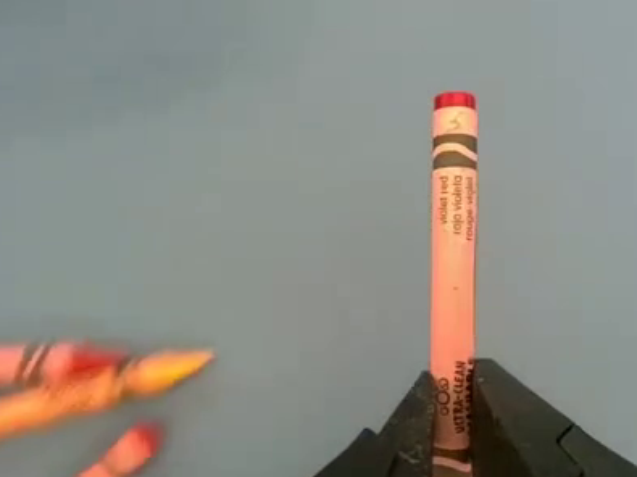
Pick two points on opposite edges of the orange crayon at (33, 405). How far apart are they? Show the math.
Actual span ≈ 1.0 cm
Opposite edges: (29, 388), (39, 427)
Span in the image = √((39 − 29)² + (427 − 388)²) = 40 px
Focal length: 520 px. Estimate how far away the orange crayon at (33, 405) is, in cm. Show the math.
Depth = focal length × actual span ÷ span in the image = 520 × 1.0 ÷ 40 = 13.0 cm
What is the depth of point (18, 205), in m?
0.141
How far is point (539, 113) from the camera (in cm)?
15.8
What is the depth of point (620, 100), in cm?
16.0
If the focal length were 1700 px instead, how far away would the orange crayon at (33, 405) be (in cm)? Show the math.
Depth = focal length × actual span ÷ span in the image = 1700 × 1.0 ÷ 40 = 42.5 cm
